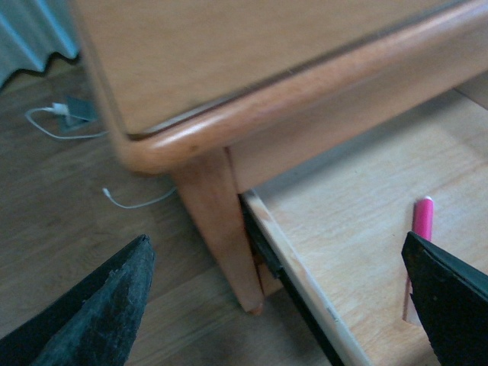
please estimate depth for the pink marker near (424, 206)
Use centimetres.
32.0
How far do I need to slide sideways to line up with the pink marker near (424, 206) in centimetres? Use signs: + is right.
18.3
